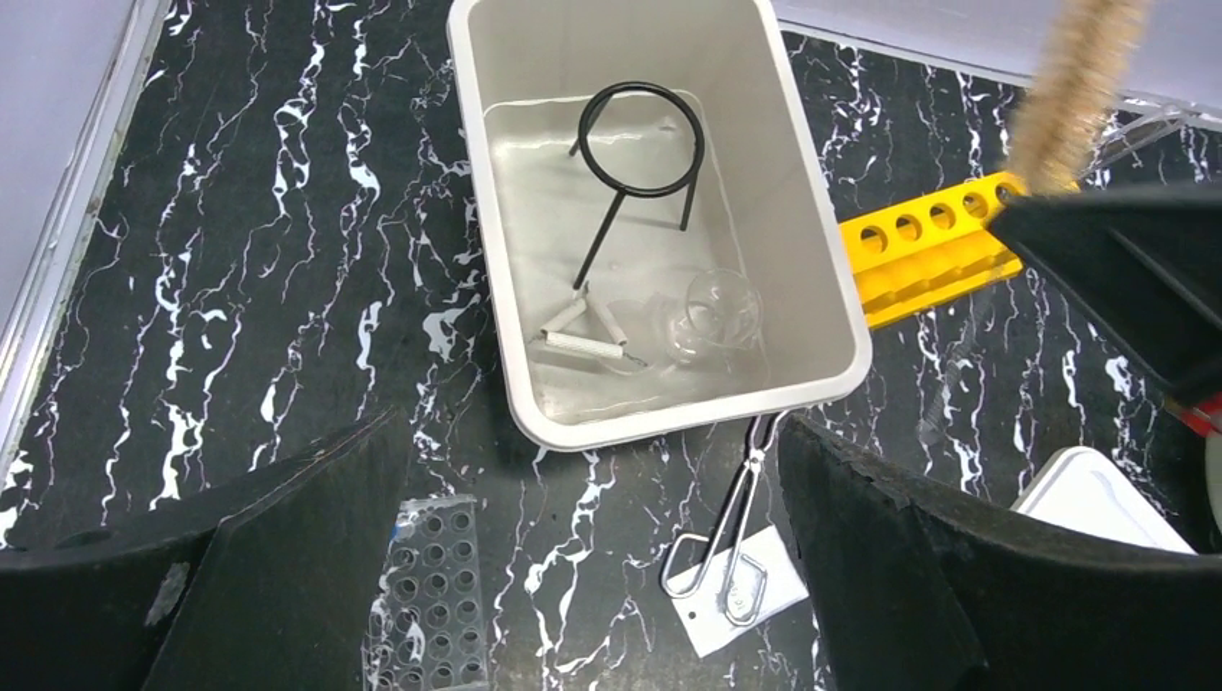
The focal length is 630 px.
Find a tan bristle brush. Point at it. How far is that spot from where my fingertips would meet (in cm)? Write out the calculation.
Where the fingertips would meet: pixel (589, 426), depth ≈ 14.9 cm
Tan bristle brush: pixel (1108, 42), depth ≈ 18.9 cm
Forward = object depth − fingertip depth = 18.9 − 14.9 = 4.0 cm
Right of the fingertips ≈ 15.9 cm
Down from the fingertips ≈ -11.3 cm
Distance = √(forward² + right² + down²) = √(4.0² + 15.9² + (-11.3)²) = 19.9 cm
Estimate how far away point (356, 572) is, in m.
0.118
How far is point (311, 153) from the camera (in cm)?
48.6
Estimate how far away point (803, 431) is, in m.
0.133
